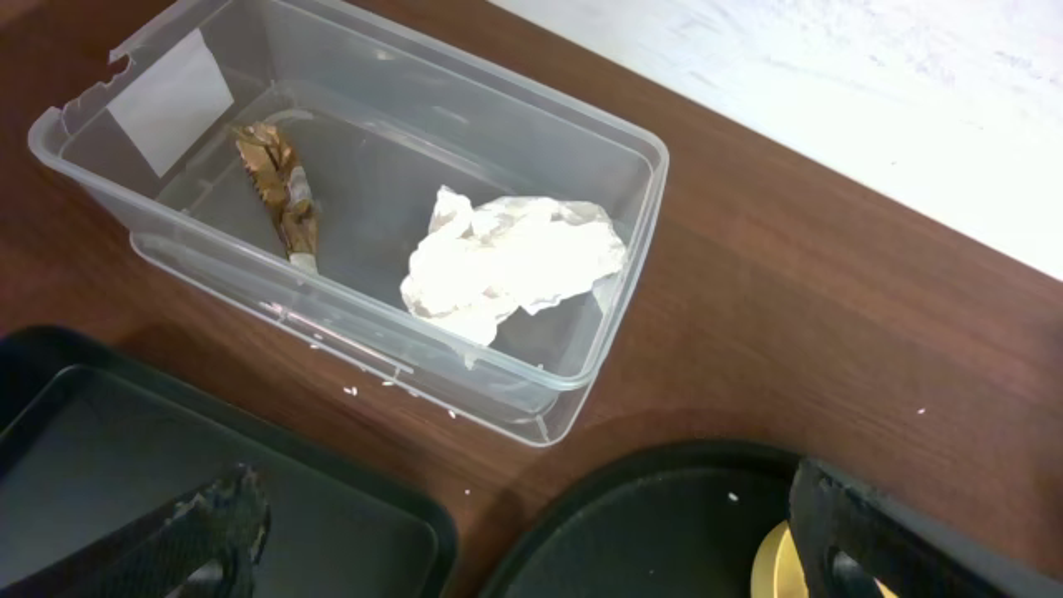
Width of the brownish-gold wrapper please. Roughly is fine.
About 3 centimetres, judging by the image.
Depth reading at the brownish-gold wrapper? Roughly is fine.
It's roughly 39 centimetres from the lens.
